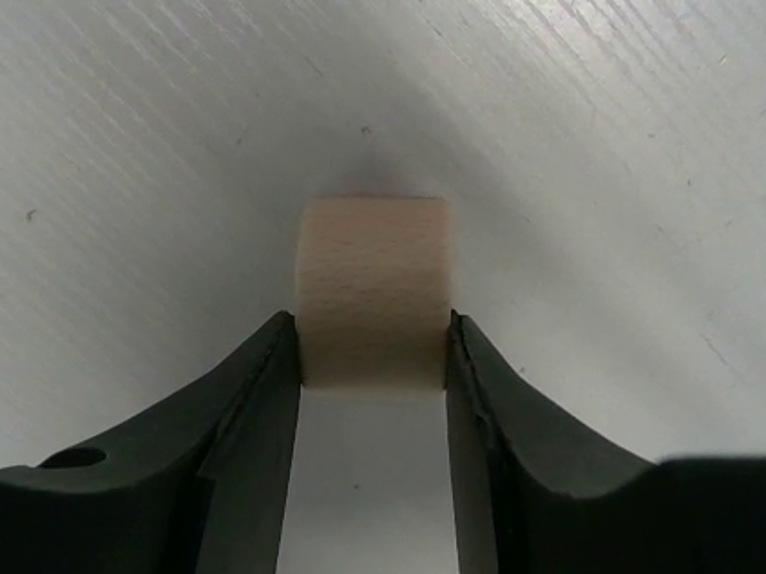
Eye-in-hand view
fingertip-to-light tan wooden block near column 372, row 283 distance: 22mm
